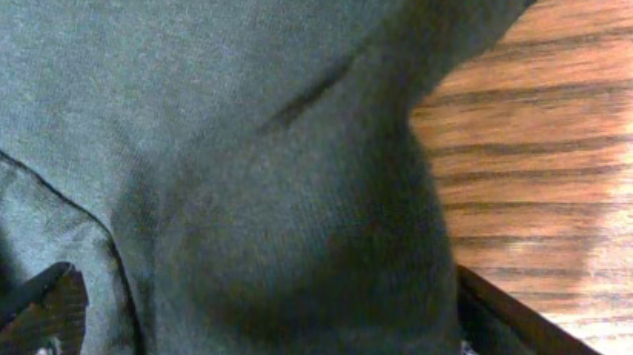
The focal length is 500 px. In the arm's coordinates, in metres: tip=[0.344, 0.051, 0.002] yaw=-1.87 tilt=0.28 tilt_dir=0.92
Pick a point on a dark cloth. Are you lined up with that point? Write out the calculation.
Dark cloth: at (119, 33)
Spot straight below the gripper: (255, 291)
Gap right in the image ≈ -0.027 m
Gap up in the image ≈ 0.047 m
Image right, in the arm's axes = (cos(yaw), sin(yaw)) = (cos(-1.87), sin(-1.87)) = (-0.295, -0.956)
Image up, in the arm's axes = (-sin(yaw), cos(yaw)) = (0.956, -0.295)
Move = gap right × image right + gap up × image up = -0.027 × (-0.295, -0.956) + 0.047 × (0.956, -0.295) = (0.053, 0.012) m
Goal = tip + move = (0.344, 0.051) + (0.053, 0.012) = (0.397, 0.063) m
Distance to move = √(0.053² + 0.012²) = 0.054 m
Lined up (within 0.02 m)? 0.054 ≥ 0.02, so no
